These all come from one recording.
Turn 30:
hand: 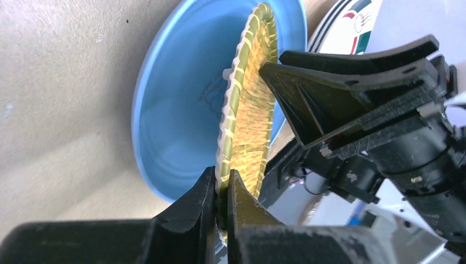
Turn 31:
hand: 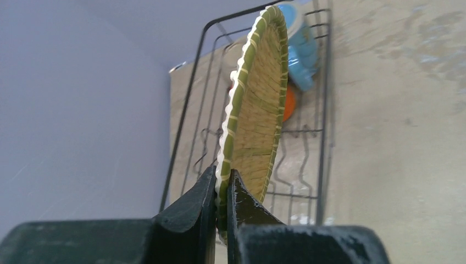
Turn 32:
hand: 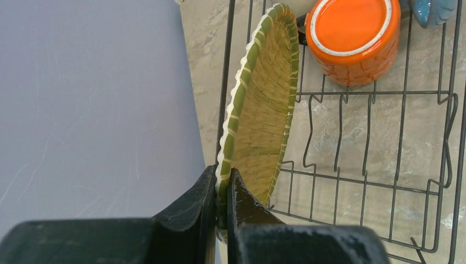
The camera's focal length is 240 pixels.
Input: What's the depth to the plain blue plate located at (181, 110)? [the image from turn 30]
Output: 18.0 cm
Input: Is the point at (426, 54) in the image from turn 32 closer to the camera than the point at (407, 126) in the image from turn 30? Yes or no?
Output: No
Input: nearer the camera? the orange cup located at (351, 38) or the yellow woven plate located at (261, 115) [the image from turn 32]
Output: The yellow woven plate
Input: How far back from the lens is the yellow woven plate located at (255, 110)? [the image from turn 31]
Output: 17.1 cm
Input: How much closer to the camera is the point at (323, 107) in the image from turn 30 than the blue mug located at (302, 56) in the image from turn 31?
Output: 18.3 cm
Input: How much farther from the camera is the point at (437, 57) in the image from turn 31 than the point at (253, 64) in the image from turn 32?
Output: 23.8 cm
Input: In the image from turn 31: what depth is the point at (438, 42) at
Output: 36.8 cm
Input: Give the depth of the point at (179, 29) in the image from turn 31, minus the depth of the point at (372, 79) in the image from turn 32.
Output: 30.8 cm
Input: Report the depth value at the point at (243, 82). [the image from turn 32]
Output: 11.8 cm
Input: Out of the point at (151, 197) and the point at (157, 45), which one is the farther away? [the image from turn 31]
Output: The point at (157, 45)
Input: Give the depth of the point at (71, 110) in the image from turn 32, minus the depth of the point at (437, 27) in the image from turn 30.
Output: -19.4 cm
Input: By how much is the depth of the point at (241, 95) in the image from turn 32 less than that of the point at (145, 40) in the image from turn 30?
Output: 2.2 cm
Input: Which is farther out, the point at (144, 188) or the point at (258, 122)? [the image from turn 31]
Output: The point at (144, 188)
